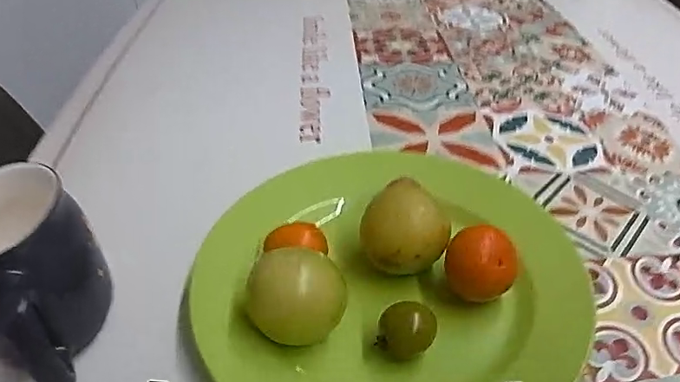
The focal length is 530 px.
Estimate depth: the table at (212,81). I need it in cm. 49.0
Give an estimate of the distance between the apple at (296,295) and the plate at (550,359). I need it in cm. 12.9
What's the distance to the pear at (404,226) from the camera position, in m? 0.274
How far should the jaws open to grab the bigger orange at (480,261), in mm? 42
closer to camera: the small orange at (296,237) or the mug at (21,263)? mug
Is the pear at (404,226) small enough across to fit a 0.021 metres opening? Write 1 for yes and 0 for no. 0
